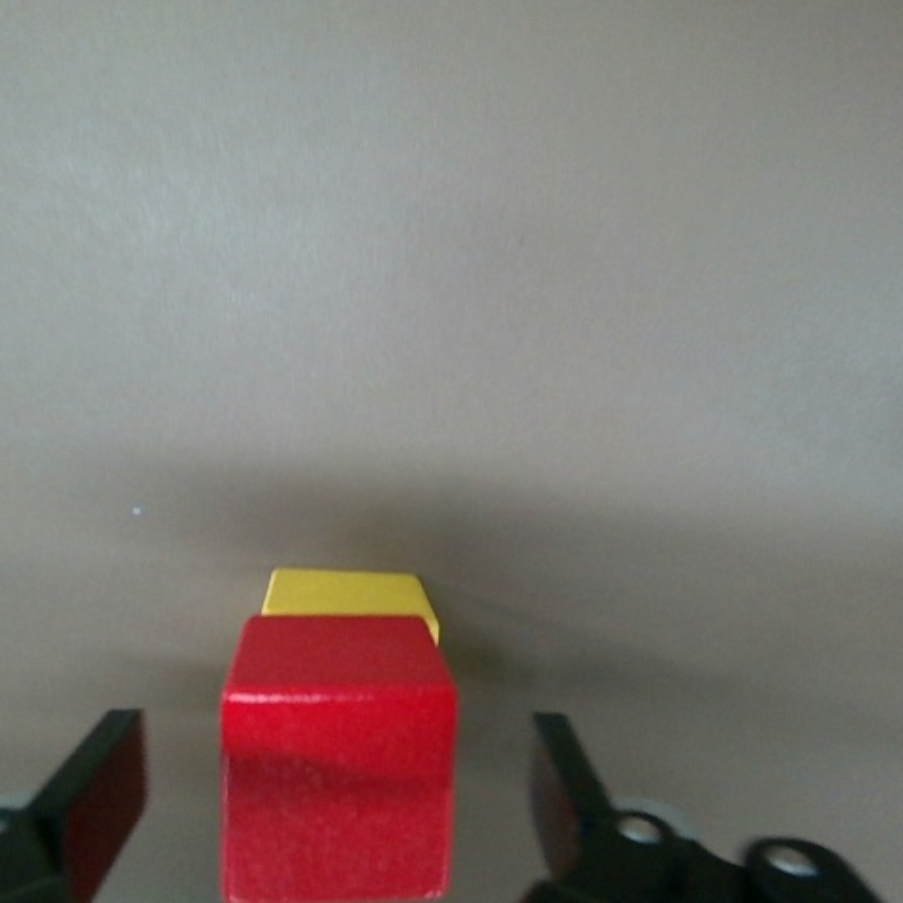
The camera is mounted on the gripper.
[request] In gripper-forward terms, how far away is the yellow cube at column 350, row 593 from the tips?
[reply] 6.5 centimeters
[request] is it lined up with the yellow cube at column 350, row 593 within 3.4 centimeters or not
Reply YES or NO.
[reply] YES
[request] How far does the deep red cube at column 335, row 772 sit from the gripper fingertips?
[reply] 0.9 centimeters
